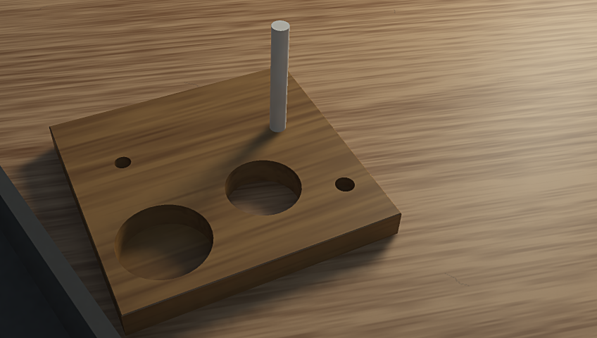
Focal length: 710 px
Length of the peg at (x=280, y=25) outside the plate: 6.4 cm
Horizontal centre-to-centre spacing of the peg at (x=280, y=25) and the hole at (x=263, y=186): 4.6 cm
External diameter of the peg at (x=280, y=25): 0.9 cm
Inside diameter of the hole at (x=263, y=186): 3.8 cm
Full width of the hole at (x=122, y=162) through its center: 0.8 cm
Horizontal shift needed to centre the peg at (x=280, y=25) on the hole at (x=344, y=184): 5.5 cm
